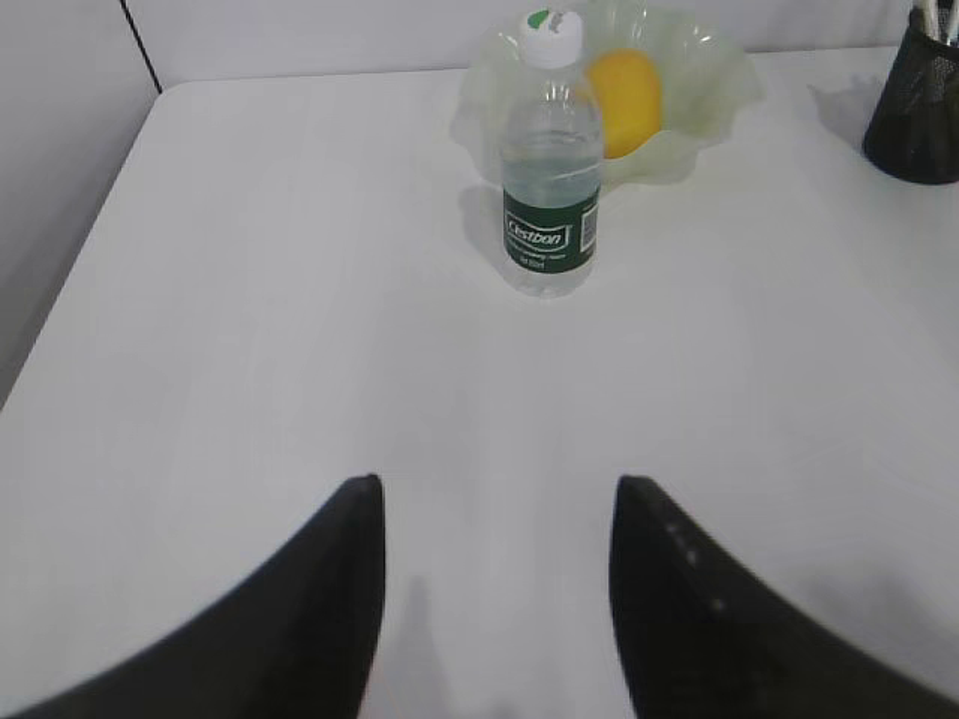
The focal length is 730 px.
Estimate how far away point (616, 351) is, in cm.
44.4
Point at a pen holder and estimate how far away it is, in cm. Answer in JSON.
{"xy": [910, 141], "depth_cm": 51.4}
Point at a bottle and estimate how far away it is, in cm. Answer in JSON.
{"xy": [550, 143], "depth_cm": 39.7}
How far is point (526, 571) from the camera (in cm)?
35.7
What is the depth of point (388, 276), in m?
0.50
